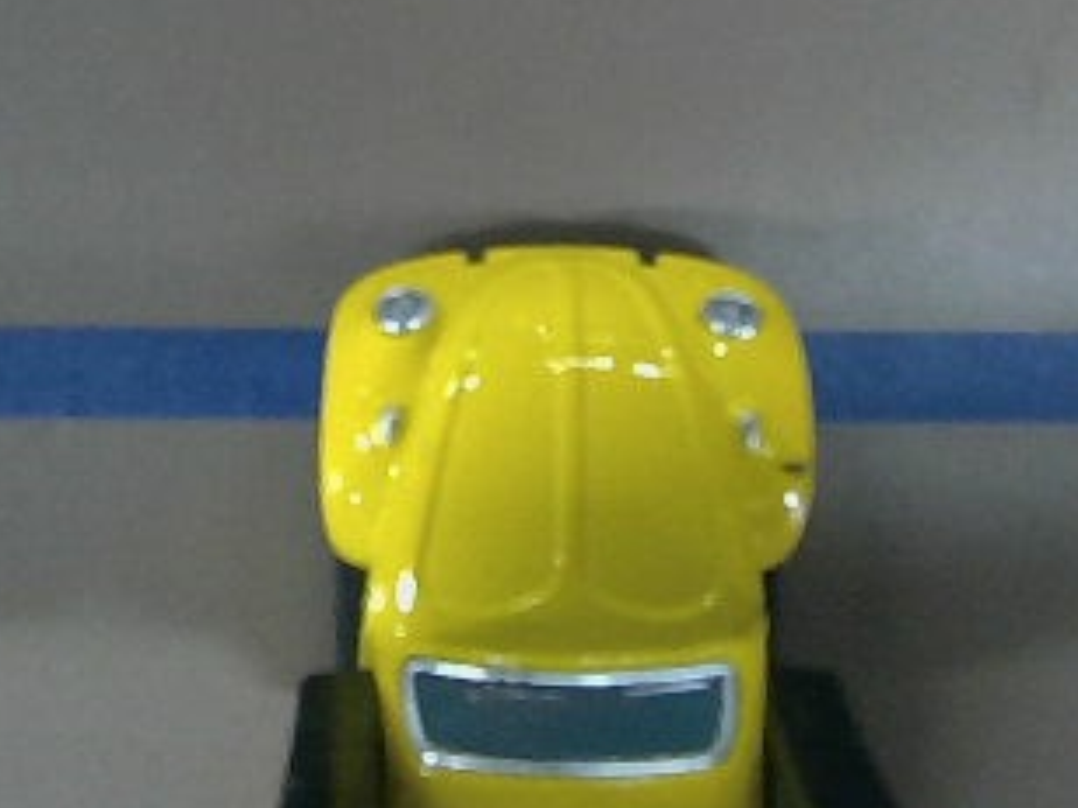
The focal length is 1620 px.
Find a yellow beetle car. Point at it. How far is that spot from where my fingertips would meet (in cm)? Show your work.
Where the fingertips would meet: at (582, 755), depth ≈ 16.0 cm
Yellow beetle car: at (568, 428), depth ≈ 15.0 cm
Forward = object depth − fingertip depth = 15.0 − 16.0 = -1.0 cm
Right of the fingertips ≈ -0.2 cm
Down from the fingertips ≈ -3.4 cm
Straight-line distance = √(forward² + right² + down²) = √((-1.0)² + (-0.2)² + (-3.4)²) = 3.5 cm
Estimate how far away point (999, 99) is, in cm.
17.8
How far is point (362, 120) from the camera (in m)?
0.176
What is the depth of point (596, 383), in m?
0.151
